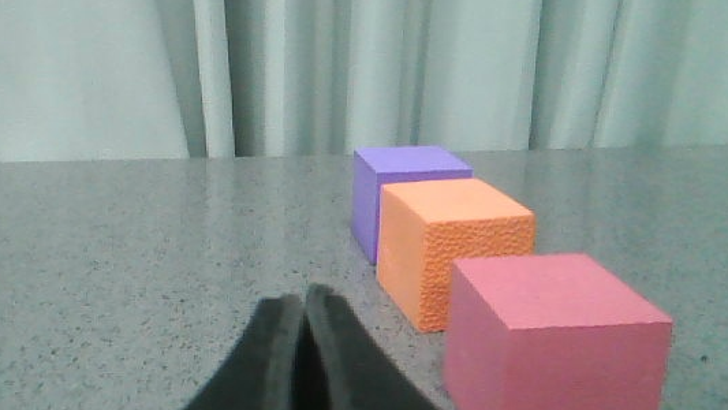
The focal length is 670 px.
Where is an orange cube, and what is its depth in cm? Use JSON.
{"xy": [440, 222], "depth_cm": 32.4}
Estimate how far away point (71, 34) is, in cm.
61.6
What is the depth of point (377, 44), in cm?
65.3
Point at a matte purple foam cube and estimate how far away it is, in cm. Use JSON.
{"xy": [379, 167], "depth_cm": 41.3}
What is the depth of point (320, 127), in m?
0.696
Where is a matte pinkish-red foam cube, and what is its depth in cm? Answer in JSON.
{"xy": [555, 369], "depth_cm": 23.3}
